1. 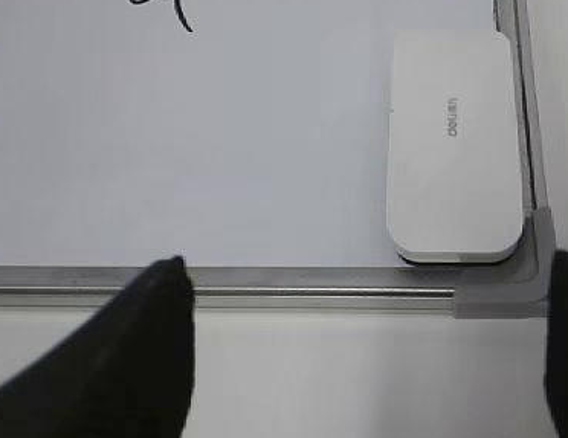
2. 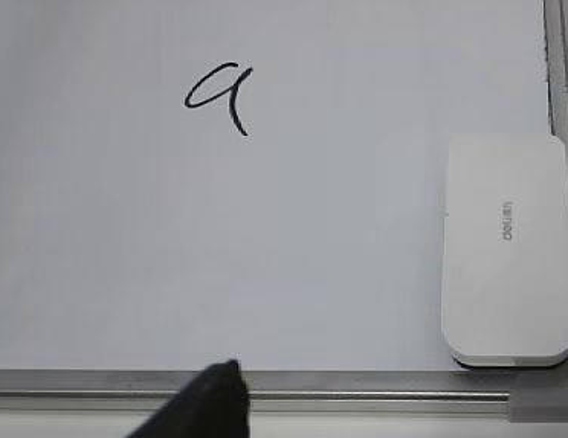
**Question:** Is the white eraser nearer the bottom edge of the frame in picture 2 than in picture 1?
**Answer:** yes

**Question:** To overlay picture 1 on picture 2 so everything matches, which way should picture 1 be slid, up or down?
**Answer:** down

